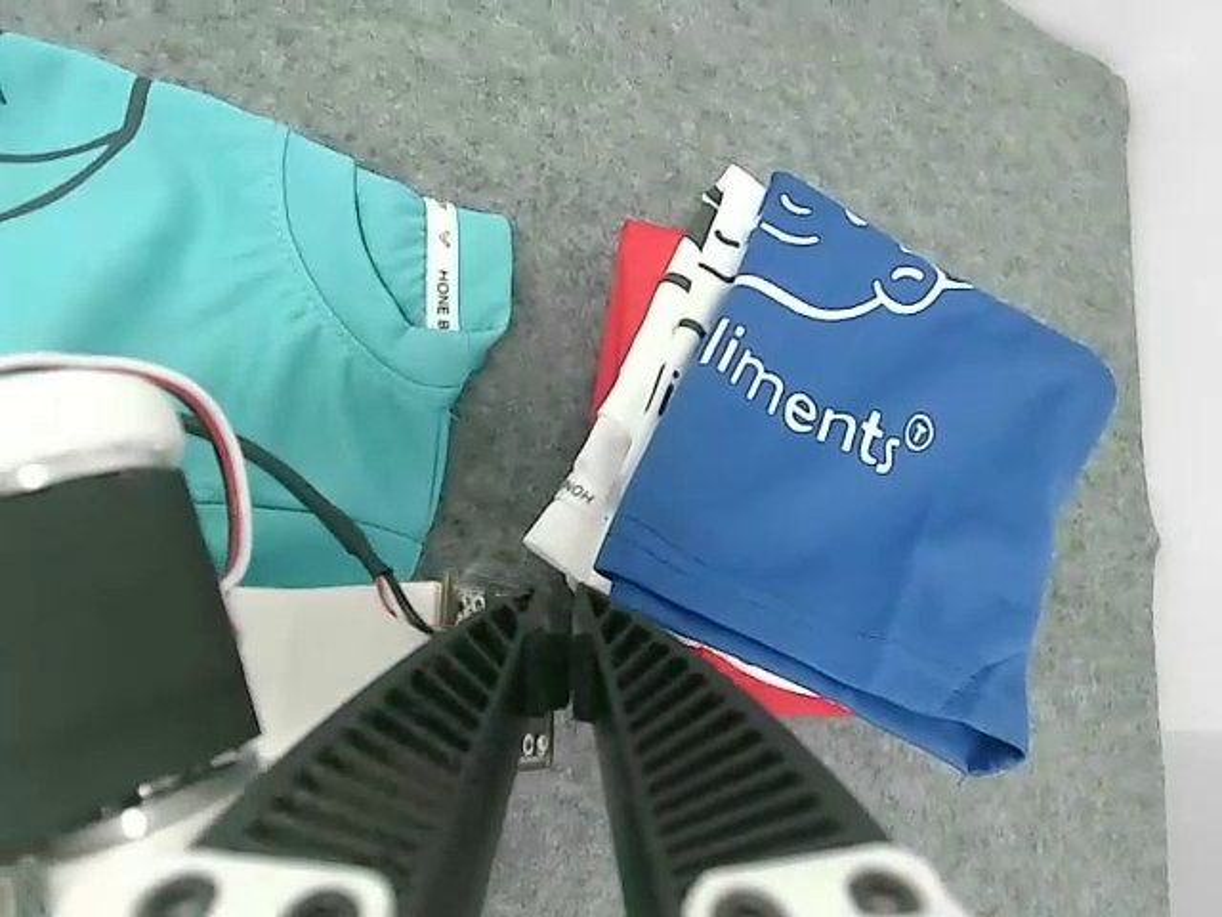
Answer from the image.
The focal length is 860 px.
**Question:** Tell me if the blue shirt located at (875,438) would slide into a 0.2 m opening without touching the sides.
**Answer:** Yes

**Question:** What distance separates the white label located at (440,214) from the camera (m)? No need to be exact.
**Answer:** 0.29 m

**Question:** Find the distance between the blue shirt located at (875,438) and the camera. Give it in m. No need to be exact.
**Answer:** 0.29 m

